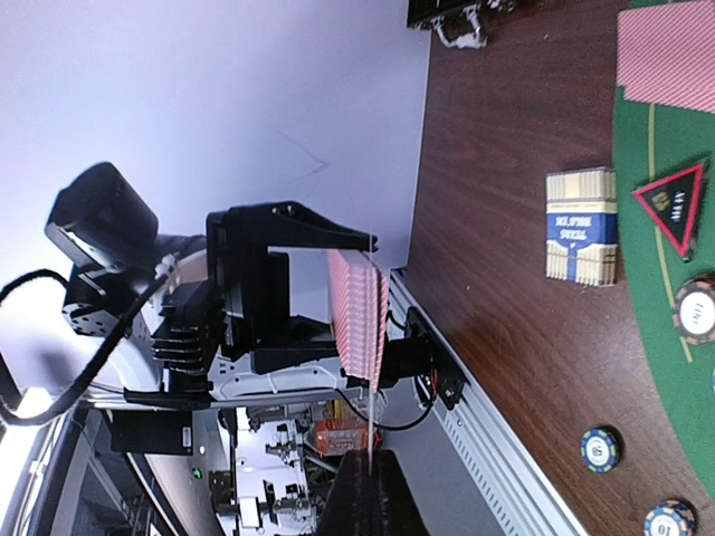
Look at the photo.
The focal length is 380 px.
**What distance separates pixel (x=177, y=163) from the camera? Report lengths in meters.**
0.574 meters

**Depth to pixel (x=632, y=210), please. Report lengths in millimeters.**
230 millimeters

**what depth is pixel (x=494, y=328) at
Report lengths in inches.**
16.7 inches

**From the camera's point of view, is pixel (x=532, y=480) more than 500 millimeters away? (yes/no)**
no

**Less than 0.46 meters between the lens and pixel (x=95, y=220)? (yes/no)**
yes

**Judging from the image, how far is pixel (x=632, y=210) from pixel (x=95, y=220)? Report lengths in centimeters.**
36.6 centimeters

